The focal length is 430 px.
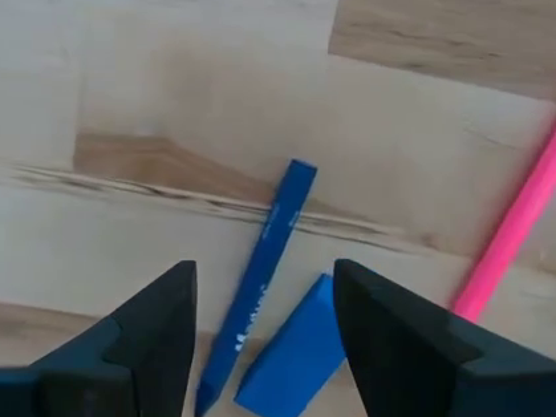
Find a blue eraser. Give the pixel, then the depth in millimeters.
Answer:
[291, 353], 135 millimeters

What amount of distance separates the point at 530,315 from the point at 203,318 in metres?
0.107

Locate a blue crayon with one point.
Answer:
[259,283]

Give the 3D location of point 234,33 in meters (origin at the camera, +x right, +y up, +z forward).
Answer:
(-0.012, 0.046, 0.112)

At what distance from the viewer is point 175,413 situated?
0.082 metres

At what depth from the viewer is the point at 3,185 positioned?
0.112 metres

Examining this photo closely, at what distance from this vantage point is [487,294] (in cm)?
14.1

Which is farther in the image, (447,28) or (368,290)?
(447,28)

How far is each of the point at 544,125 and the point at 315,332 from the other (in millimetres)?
90

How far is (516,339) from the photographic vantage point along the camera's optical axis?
0.500 feet

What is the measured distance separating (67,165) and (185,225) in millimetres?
37

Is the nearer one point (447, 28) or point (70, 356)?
point (70, 356)

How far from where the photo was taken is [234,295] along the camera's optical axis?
132 mm

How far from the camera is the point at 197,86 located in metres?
0.114

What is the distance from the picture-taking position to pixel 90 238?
120mm

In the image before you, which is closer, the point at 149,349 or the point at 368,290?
the point at 149,349

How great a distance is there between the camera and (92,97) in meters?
0.110

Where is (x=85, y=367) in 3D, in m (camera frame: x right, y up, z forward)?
(-0.026, -0.021, 0.055)

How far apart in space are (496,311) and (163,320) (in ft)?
0.390

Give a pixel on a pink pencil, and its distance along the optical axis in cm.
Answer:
[547, 164], 13.4 cm
